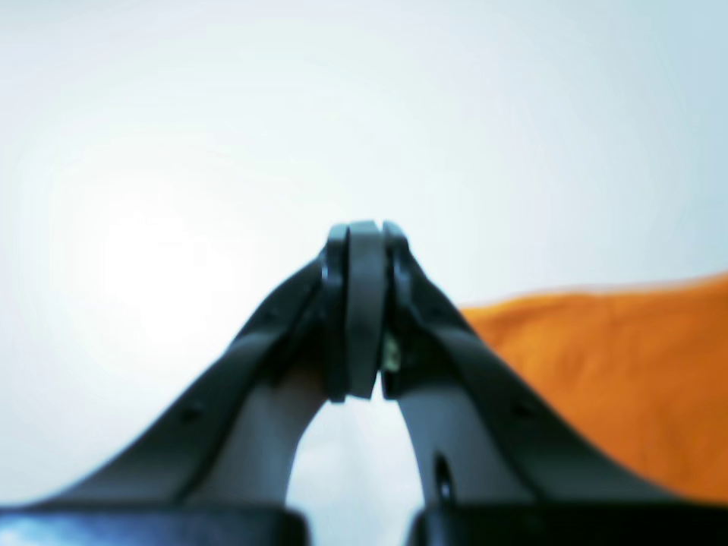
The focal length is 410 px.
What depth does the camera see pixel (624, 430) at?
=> The camera is 0.201 metres from pixel (624, 430).
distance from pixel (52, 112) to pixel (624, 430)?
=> 0.449 metres
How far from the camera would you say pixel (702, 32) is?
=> Roughly 0.278 metres.
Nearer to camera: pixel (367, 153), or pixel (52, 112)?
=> Pixel (367, 153) is closer to the camera.
